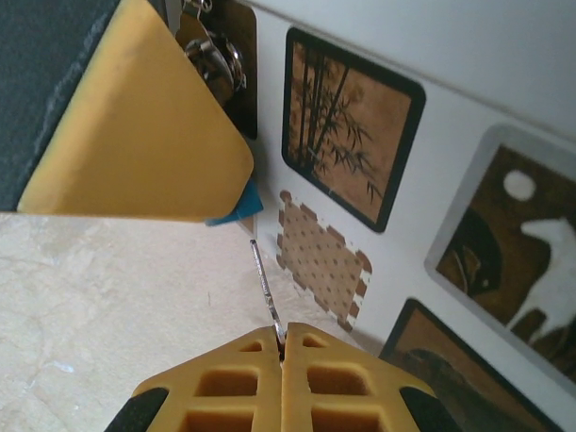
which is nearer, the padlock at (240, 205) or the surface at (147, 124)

The surface at (147, 124).

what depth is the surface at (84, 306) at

About 207 mm.

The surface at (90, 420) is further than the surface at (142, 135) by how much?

About 116 mm.

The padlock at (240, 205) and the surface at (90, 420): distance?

About 159 mm.

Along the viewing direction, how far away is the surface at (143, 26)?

About 55 mm.

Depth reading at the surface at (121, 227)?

About 227 mm.

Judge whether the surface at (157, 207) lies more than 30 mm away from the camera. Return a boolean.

True

